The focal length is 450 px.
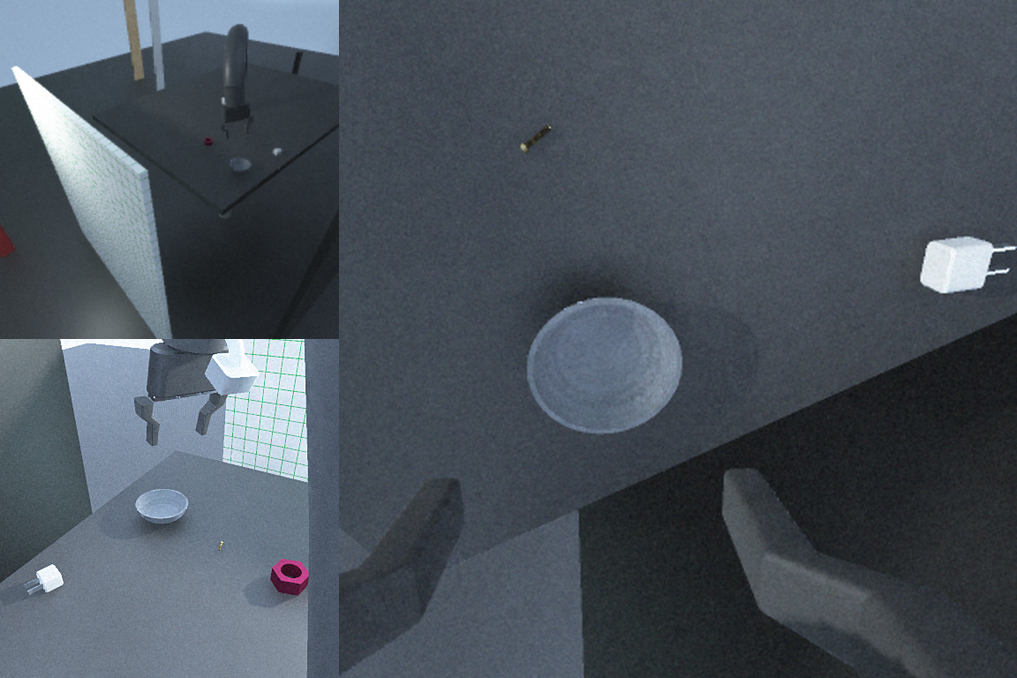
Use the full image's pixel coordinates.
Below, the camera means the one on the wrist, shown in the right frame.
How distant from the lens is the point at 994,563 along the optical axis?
47.3cm

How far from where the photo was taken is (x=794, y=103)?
0.724 ft

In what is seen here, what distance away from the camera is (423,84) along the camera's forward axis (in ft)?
0.58

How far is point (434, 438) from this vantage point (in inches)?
9.91

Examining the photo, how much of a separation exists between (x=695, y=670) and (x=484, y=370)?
1.384ft

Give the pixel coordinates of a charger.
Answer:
(958, 263)

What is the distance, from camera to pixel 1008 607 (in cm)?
44.1

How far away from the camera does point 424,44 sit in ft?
0.57

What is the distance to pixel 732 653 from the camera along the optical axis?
47.4 cm

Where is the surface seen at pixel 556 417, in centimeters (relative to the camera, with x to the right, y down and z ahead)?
(-6.8, 4.3, 23.5)

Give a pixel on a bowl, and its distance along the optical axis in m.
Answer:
[605,366], 0.252 m

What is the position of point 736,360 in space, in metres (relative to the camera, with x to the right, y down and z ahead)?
(0.031, 0.014, 0.276)

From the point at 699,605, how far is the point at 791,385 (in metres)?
0.37

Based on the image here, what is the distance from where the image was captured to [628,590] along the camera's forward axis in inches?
22.46

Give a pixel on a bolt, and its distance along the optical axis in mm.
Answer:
[534, 139], 195 mm
